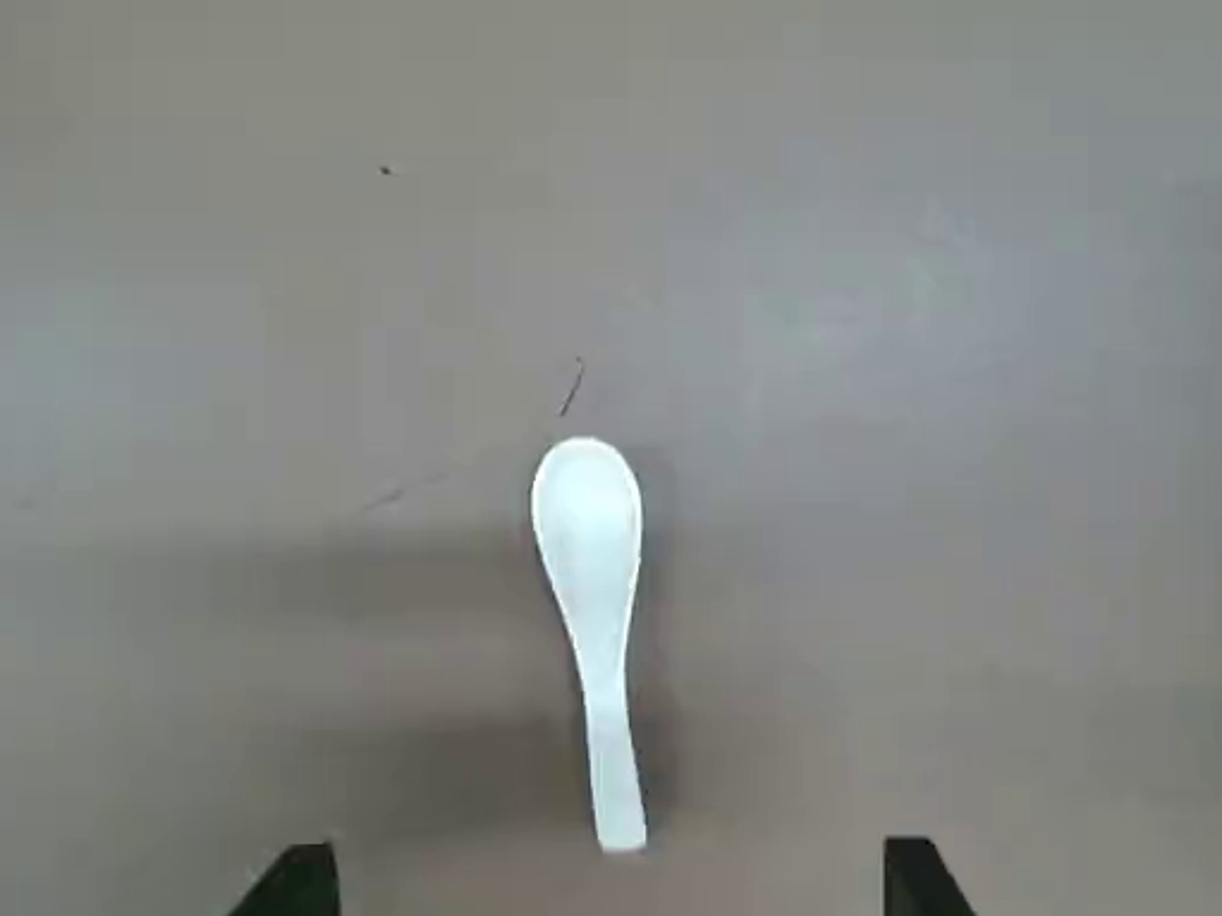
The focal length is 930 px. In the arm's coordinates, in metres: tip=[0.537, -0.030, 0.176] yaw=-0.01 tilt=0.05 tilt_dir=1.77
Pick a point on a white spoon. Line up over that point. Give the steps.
White spoon: at (584, 501)
Going straight down, the gripper lands at: (652, 651)
Offset right in the image ≈ -0.021 m
Offset up in the image ≈ 0.052 m
Image right, in the arm's axes = (cos(yaw), sin(yaw)) = (cos(-0.01), sin(-0.01)) = (1.000, -0.010)
Image up, in the arm's axes = (-sin(yaw), cos(yaw)) = (0.010, 1.000)
Move = offset right × image right + offset up × image up = -0.021 × (1.000, -0.010) + 0.052 × (0.010, 1.000) = (-0.020, 0.052) m
Target = tip + move = (0.537, -0.030) + (-0.020, 0.052) = (0.517, 0.022) m
Distance to move = √((-0.020)² + 0.052²) = 0.056 m
Lined up already (within 0.02 m)? 0.056 ≥ 0.02, so no
